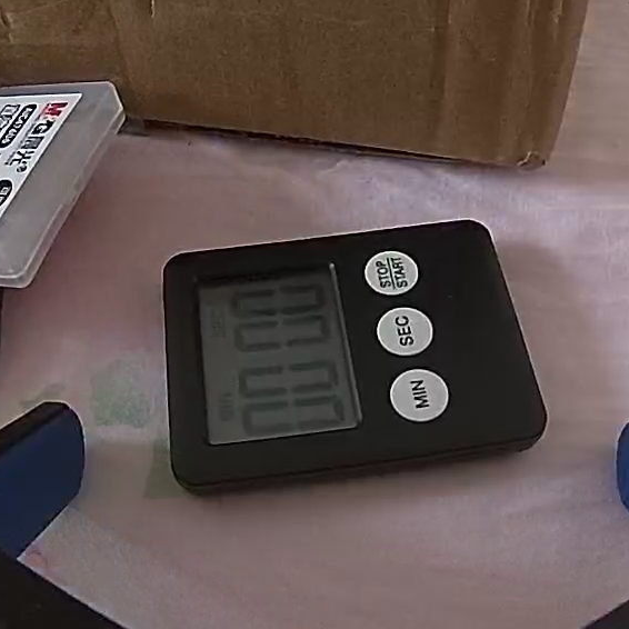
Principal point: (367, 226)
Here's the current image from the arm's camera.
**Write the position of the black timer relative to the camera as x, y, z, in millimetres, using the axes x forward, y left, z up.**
(155, -2, -23)

